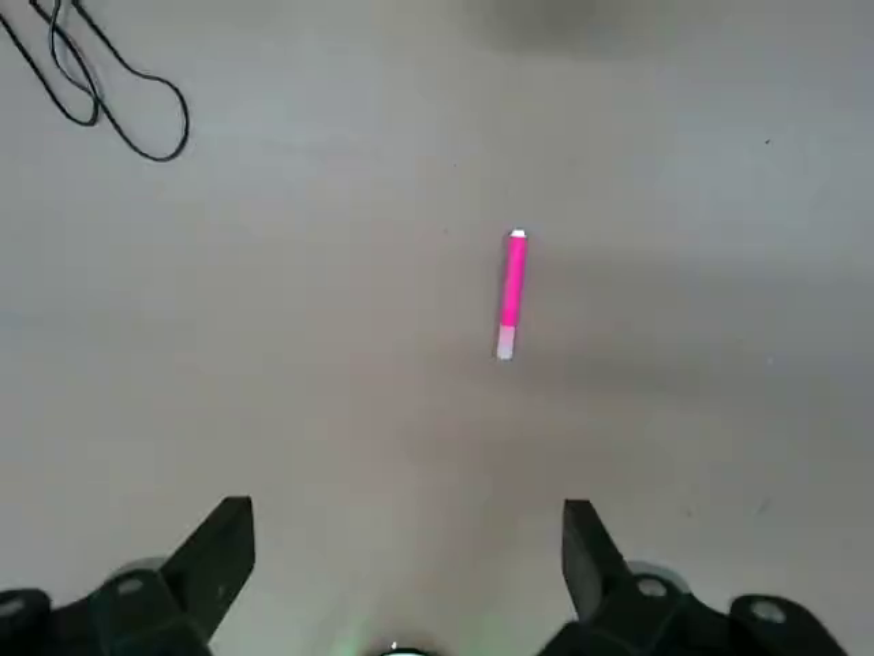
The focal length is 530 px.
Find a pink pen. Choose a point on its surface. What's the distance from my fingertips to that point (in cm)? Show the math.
Where the fingertips would meet: at (411, 507), depth ≈ 15.6 cm
Pink pen: at (510, 294), depth ≈ 53.6 cm
Ahead = object depth − fingertip depth = 53.6 − 15.6 = 38.0 cm
Right of the fingertips ≈ 7.9 cm
Down from the fingertips ≈ -9.2 cm
Straight-line distance = √(ahead² + right² + down²) = √(38.0² + 7.9² + (-9.2)²) = 39.9 cm
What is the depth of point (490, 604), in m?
0.647
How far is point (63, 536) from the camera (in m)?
0.640
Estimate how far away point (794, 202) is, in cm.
51.6
